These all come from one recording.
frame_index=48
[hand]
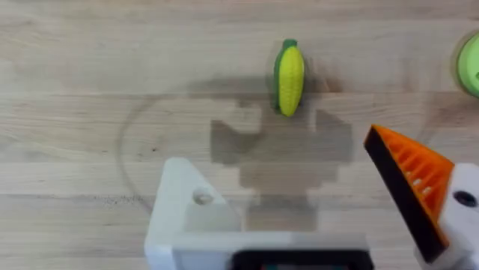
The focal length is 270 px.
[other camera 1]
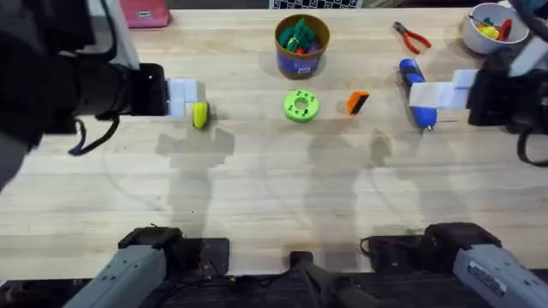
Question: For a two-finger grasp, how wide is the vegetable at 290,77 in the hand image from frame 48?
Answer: 39mm

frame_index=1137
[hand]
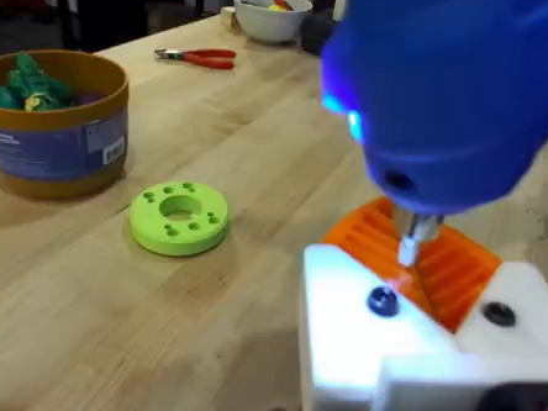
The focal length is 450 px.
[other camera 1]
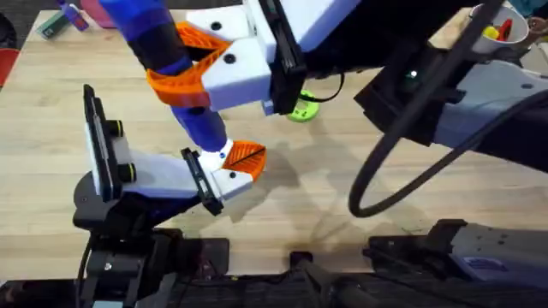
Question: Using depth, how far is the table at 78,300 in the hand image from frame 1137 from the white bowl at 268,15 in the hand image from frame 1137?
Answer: 625mm

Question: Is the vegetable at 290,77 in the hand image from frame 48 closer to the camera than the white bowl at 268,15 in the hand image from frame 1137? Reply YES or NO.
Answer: YES

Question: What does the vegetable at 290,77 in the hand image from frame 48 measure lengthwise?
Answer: 96mm

